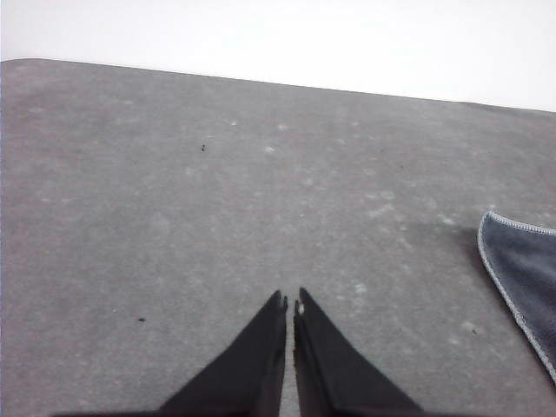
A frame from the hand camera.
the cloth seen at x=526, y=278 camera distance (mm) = 326
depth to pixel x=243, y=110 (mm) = 577
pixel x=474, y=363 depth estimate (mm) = 253
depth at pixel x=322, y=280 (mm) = 299
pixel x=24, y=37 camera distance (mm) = 642
